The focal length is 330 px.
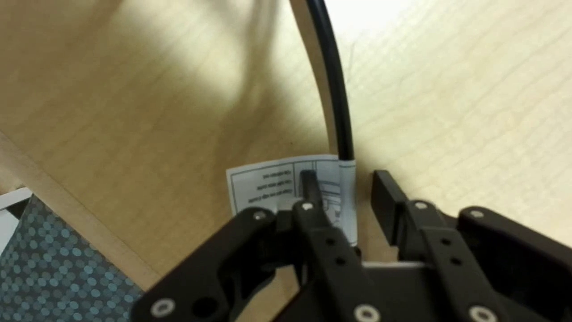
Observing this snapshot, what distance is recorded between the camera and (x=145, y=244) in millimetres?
184

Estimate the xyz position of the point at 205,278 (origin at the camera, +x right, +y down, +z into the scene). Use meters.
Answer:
(-0.022, 0.032, 0.088)

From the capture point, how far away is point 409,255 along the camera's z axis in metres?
0.123

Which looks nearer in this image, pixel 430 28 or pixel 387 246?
pixel 430 28

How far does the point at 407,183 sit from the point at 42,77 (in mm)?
195

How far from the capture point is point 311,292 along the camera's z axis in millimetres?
86

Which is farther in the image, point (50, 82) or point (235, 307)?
point (50, 82)

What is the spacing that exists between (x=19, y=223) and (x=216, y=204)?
506 mm

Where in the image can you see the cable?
[336,80]

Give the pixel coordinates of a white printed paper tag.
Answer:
(263, 181)

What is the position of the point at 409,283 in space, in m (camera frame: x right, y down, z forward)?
(0.033, 0.033, 0.090)

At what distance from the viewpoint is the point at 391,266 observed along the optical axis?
0.097 m

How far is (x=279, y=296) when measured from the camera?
18.7 centimetres

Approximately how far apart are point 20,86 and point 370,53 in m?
0.178

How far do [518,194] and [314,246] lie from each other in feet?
0.446

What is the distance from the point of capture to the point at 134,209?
7.07 inches

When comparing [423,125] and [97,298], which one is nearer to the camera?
[423,125]

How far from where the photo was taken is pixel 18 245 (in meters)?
0.506

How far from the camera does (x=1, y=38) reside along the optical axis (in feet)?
0.540
